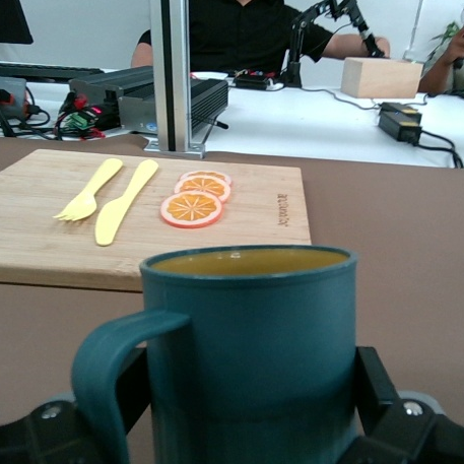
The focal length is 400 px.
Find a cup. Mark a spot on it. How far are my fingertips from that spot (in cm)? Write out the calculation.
Where the fingertips would meet: pixel (251, 373), depth ≈ 16.4 cm
Cup: pixel (247, 326), depth ≈ 11.1 cm
Ahead = object depth - fingertip depth = 11.1 - 16.4 = -5.3 cm
Right of the fingertips ≈ 0.2 cm
Down from the fingertips ≈ -3.4 cm
Distance = sqrt(ahead^2 + right^2 + down^2) = sqrt((-5.3)^2 + 0.2^2 + (-3.4)^2) = 6.3 cm
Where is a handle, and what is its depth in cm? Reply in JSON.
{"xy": [105, 349], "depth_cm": 9.9}
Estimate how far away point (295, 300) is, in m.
0.113
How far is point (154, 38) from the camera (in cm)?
46.9
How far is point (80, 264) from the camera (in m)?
0.289
